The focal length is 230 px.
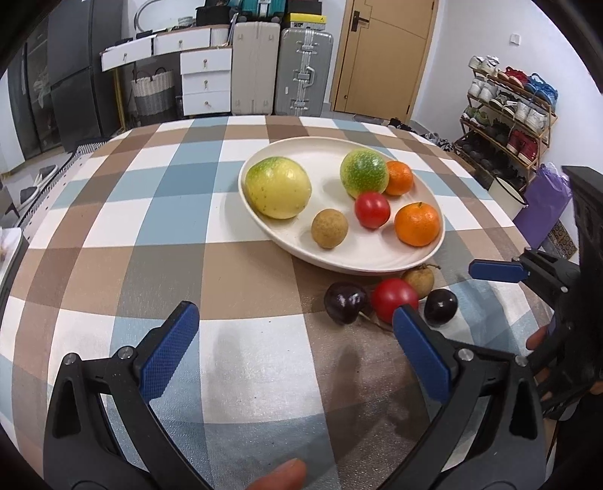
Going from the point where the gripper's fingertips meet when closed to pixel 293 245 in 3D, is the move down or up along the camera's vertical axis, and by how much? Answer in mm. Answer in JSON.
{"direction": "up", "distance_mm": 28}

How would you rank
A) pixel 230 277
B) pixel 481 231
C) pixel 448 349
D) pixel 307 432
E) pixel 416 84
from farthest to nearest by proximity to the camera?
pixel 416 84 > pixel 481 231 > pixel 230 277 > pixel 307 432 > pixel 448 349

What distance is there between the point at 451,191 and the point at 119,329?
41.3 centimetres

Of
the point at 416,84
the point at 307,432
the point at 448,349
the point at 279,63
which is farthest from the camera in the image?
the point at 416,84

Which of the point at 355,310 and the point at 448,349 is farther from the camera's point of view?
the point at 355,310

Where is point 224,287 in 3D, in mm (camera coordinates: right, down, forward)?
(-47, 35, 147)

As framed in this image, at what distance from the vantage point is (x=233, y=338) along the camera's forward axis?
12.4cm

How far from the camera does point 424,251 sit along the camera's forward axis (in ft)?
0.555

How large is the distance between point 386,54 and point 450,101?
2.386 ft

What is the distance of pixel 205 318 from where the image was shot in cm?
13.0

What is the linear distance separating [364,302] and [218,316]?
0.295 feet

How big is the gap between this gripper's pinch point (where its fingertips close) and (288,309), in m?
0.017

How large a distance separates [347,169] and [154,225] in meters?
0.180

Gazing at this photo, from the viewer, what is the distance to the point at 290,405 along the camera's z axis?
10.0 cm

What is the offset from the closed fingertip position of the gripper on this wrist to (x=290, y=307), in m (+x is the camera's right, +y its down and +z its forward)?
(-0.003, 0.011, 0.013)

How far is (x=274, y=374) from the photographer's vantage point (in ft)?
0.369

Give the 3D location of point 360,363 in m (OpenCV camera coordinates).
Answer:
(0.040, 0.077, 0.121)

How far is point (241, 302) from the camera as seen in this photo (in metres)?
0.142

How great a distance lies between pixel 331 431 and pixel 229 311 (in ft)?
0.312

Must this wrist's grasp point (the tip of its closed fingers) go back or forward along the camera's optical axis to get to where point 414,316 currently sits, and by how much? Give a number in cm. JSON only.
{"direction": "back", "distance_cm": 3.8}

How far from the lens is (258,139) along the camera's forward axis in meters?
0.308

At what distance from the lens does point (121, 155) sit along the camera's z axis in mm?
259

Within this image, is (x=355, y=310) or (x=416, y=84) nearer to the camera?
(x=355, y=310)

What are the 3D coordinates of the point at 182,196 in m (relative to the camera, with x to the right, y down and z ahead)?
(-0.110, -0.038, 0.206)

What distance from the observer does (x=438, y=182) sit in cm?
29.6

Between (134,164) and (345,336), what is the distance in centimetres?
30.9

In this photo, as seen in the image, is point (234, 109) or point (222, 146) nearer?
point (222, 146)
